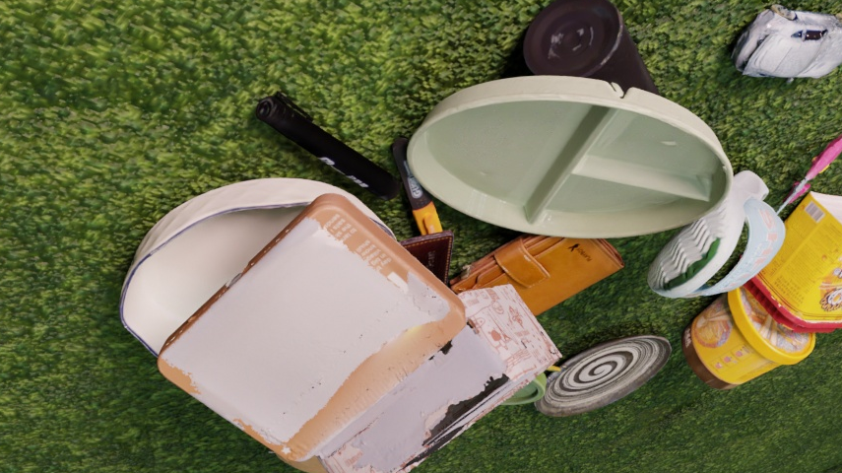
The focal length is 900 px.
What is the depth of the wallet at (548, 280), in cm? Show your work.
Endpoints: (450, 283), (623, 263)
Actual size ≈ 15.5 cm
Size in pixels = √((623 - 450)² + (283 - 263)²) = 174 px
Distance = focal length × actual size / size in pixels = 900 × 15.5 / 174 = 80.2 cm
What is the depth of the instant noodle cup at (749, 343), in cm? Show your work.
Endpoints: (701, 378), (814, 334)
Actual size ≈ 14.1 cm
Size in pixels = √((814 - 701)² + (378 - 334)²) = 121 px
Distance = focal length × actual size / size in pixels = 900 × 14.1 / 121 = 104.9 cm
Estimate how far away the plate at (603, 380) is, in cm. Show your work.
Endpoints: (535, 405), (671, 346)
Actual size ≈ 17.9 cm
Size in pixels = √((671 - 535)² + (405 - 346)²) = 148 px
Distance = focal length × actual size / size in pixels = 900 × 17.9 / 148 = 108.9 cm
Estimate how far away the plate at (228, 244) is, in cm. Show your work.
Endpoints: (121, 322), (361, 201)
Actual size ≈ 20.3 cm
Size in pixels = √((361 - 121)² + (322 - 201)²) = 269 px
Distance = focal length × actual size / size in pixels = 900 × 20.3 / 269 = 67.9 cm
